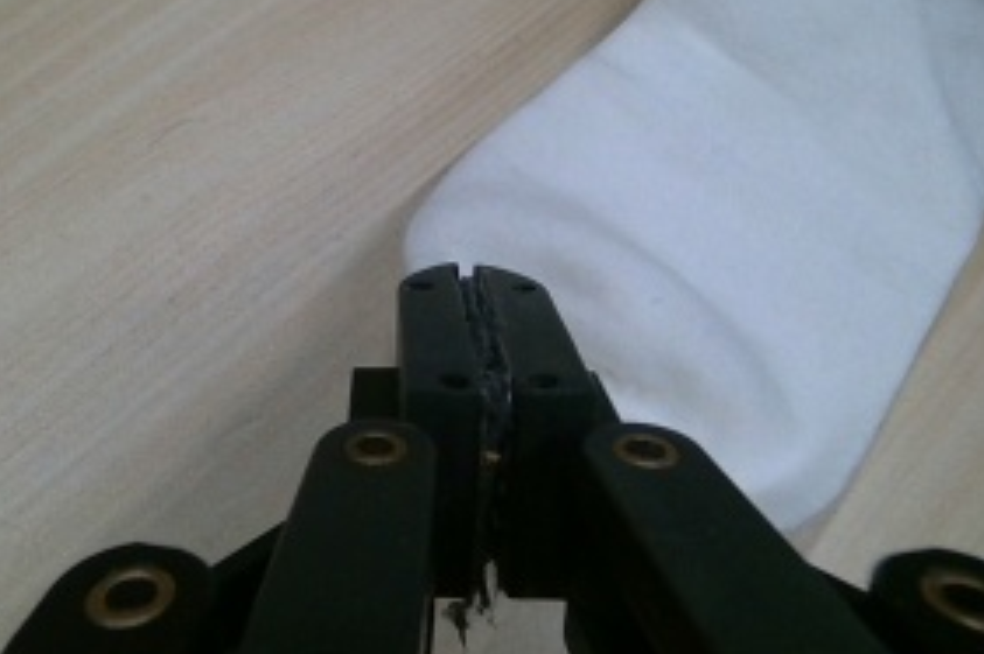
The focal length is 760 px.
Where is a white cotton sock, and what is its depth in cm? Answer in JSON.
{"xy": [733, 187], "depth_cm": 15.6}
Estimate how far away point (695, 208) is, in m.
0.149
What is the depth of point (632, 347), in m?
0.124
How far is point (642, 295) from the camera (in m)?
0.130
